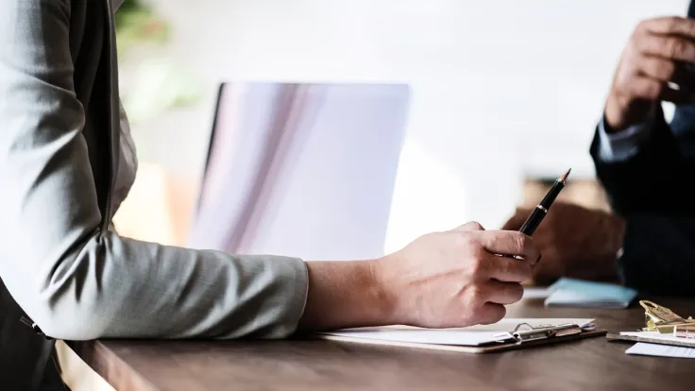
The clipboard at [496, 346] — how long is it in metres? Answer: About 0.29 metres
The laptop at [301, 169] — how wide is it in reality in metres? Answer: About 0.28 metres
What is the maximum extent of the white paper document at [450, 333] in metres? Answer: About 0.28 metres
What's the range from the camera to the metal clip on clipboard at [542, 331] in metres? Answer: About 1.29 metres
